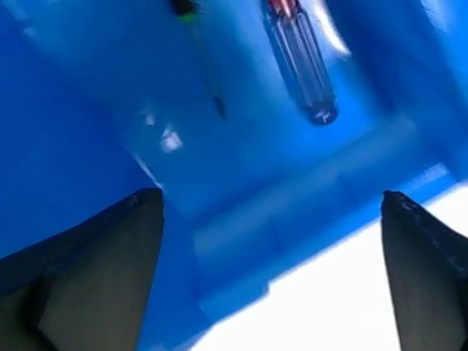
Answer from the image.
The Euclidean distance from the gripper fingertips to the blue bin at pixel (x=46, y=94) is 0.116 m.
